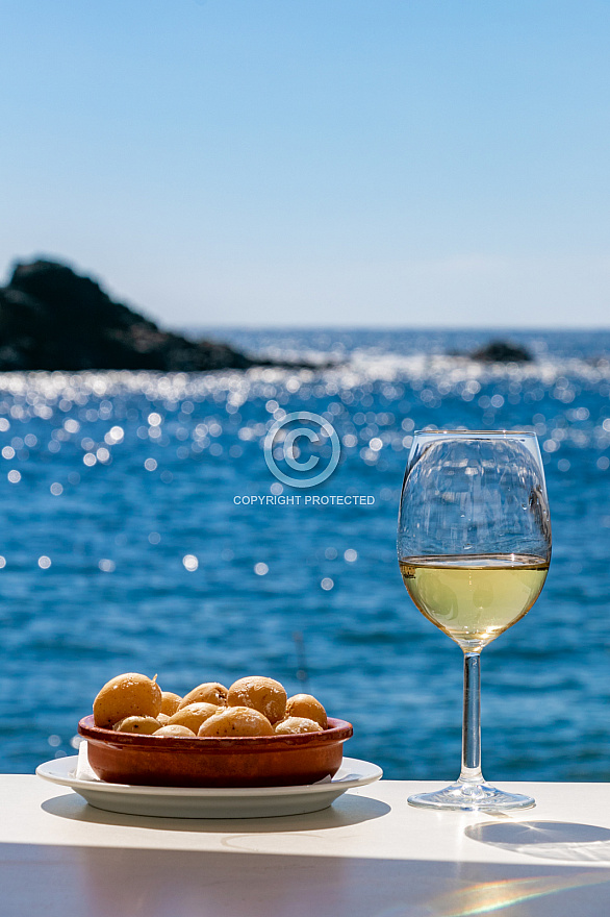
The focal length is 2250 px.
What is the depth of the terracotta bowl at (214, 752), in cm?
115.9
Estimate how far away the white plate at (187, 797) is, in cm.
116.4
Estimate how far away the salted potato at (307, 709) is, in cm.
121.3
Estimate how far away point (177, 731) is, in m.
1.167
